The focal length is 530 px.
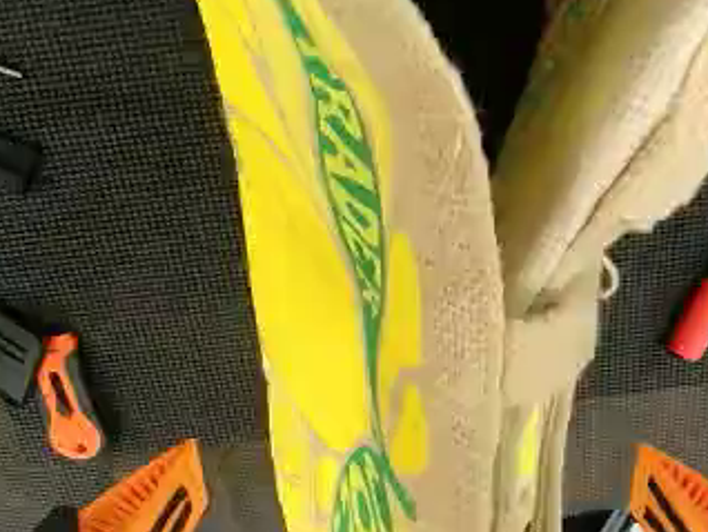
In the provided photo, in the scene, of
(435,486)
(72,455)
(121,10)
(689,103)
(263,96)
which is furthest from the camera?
(72,455)

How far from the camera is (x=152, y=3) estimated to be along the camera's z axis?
37.1 centimetres

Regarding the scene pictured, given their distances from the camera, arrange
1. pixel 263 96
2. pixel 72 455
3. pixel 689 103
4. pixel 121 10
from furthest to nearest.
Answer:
1. pixel 72 455
2. pixel 121 10
3. pixel 263 96
4. pixel 689 103

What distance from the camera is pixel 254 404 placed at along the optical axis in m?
0.434

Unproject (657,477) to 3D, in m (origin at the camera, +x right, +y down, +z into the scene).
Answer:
(0.092, 0.064, 0.145)

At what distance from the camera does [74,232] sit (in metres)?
0.409

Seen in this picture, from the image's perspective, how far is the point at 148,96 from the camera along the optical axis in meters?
0.384

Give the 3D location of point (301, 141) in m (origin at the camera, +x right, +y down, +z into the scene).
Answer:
(-0.017, -0.041, 0.192)

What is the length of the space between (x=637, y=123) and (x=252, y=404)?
1.263ft

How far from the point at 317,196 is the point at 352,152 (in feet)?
0.168

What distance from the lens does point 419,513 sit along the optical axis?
14.4cm

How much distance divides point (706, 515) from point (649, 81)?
0.352 feet

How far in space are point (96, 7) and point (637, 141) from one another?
36.7 centimetres

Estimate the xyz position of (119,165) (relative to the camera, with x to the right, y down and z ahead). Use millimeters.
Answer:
(-156, -65, 395)

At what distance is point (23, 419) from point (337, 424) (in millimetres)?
314

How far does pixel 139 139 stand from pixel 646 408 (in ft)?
1.444

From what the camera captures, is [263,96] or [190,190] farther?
[190,190]

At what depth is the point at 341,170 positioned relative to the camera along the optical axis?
0.555 feet

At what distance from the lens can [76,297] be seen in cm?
42.1

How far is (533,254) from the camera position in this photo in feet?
0.371

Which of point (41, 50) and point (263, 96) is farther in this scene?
point (41, 50)

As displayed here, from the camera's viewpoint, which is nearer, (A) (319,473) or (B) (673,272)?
(A) (319,473)

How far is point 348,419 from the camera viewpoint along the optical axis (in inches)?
9.91
